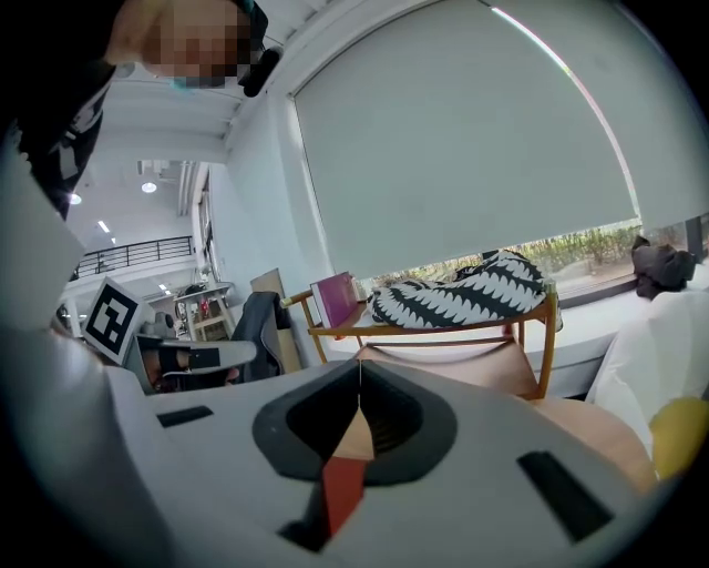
<question>For the spot at <402, 188> and the spot at <509, 254>, how much farther from the camera is the first? In centimeters, please. No need to be exact.</question>
<answer>In this image, the spot at <402, 188> is behind the spot at <509, 254> by roughly 47 cm.</answer>
<question>What's the range from the camera to the spot at <458, 170>? In centimeters, please. No need to be exact.</question>
<answer>The spot at <458, 170> sits 60 cm from the camera.</answer>
<question>Distance, the spot at <451, 170> to the spot at <216, 246>? In centimeters, please. No need to be exact.</question>
<answer>From the spot at <451, 170> to the spot at <216, 246> it is 322 cm.</answer>
<question>How far is the spot at <451, 170> from me, looking through this camera? In centimeters, please. No need to be exact.</question>
<answer>The camera sees the spot at <451, 170> at a depth of 61 cm.</answer>
<question>How distant is the spot at <402, 188> from the spot at <458, 170>? In centimeters, please. No need to be exact.</question>
<answer>The vector from the spot at <458, 170> to the spot at <402, 188> has a length of 27 cm.</answer>
